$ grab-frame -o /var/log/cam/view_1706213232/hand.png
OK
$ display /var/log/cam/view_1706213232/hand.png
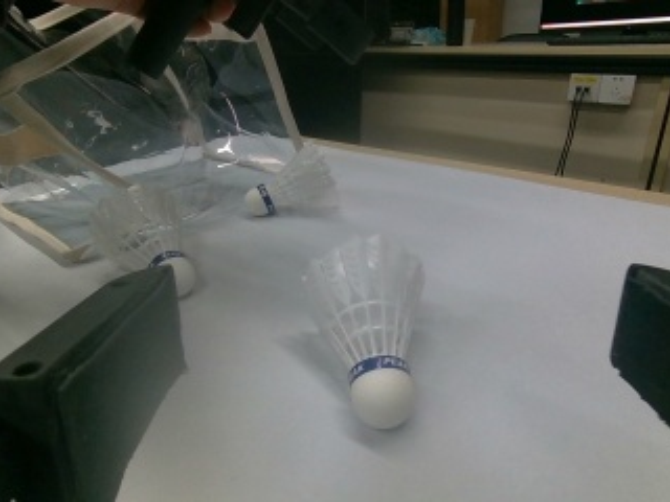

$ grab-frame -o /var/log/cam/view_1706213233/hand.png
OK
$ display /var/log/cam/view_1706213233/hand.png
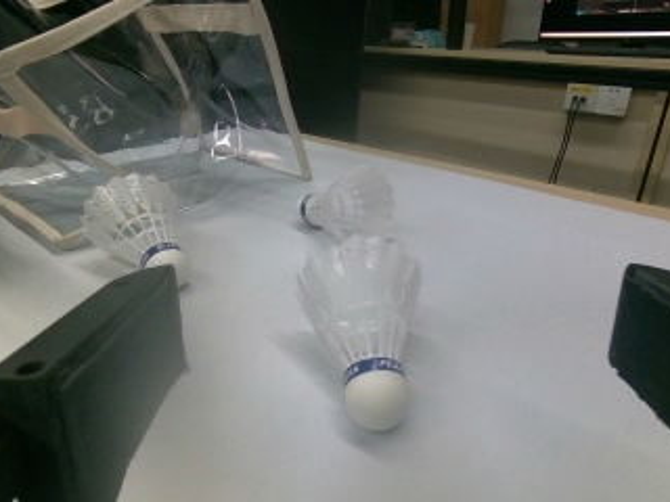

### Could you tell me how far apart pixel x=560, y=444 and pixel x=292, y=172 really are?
My estimate is 36.7 cm.

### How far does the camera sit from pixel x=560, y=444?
I'd say 17.4 cm.

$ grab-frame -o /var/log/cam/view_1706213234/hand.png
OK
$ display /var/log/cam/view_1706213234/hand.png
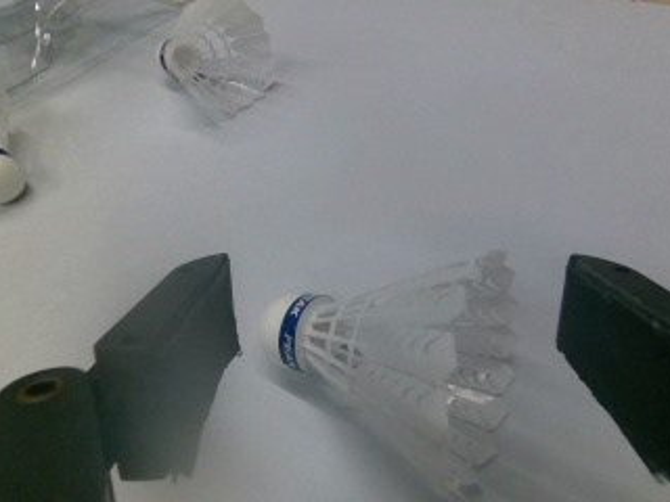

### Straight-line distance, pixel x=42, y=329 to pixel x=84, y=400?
The distance is about 15.3 cm.

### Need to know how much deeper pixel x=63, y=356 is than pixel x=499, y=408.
Pixel x=63, y=356 is farther by 3.9 cm.

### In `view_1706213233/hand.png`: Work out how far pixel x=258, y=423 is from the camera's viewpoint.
18.7 cm.

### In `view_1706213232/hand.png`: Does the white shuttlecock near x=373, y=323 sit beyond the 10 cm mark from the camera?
yes

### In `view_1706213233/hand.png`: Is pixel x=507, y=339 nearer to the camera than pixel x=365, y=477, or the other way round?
Pixel x=365, y=477 is the nearer one.

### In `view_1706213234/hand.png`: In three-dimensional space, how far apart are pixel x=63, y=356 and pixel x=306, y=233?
It comes to 10.6 cm.

